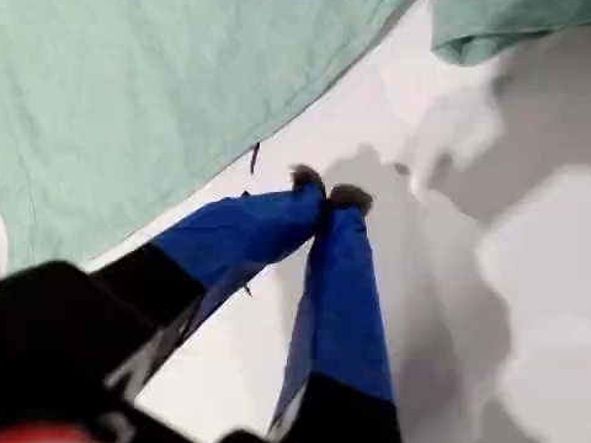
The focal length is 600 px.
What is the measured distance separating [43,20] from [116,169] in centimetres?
7.7

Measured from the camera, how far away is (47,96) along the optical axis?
0.907ft

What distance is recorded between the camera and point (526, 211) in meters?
0.163

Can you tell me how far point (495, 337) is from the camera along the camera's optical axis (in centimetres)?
16.8

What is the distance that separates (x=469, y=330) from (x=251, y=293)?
9.2cm

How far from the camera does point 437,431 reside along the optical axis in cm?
18.0

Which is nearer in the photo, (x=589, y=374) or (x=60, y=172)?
(x=589, y=374)

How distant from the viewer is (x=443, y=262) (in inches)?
7.01

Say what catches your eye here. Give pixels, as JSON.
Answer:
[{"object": "tshirt", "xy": [149, 81]}]

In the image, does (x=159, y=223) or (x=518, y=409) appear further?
(x=159, y=223)

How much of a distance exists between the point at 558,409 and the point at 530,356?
0.015 metres

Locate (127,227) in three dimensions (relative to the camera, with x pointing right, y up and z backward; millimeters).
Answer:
(-71, -2, -260)

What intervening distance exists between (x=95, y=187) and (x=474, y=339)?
0.175m

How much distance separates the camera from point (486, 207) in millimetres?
169

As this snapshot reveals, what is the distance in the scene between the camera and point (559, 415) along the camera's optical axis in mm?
156

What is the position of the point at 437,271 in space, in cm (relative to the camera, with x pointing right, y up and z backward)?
(4.3, -1.5, -18.0)

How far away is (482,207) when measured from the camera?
6.69 inches
